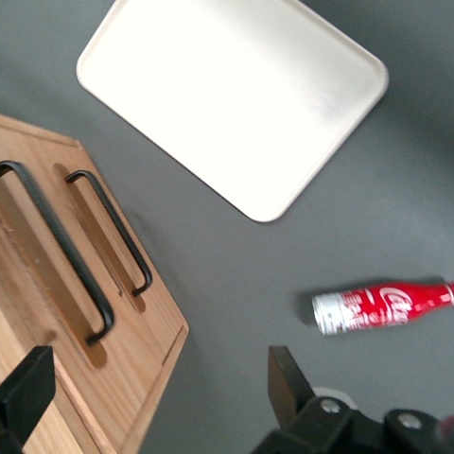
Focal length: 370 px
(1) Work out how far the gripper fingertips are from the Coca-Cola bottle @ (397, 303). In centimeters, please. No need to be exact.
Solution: Roughly 45 cm
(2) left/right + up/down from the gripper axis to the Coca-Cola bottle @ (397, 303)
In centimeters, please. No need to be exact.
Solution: 30 cm to the right; 9 cm down
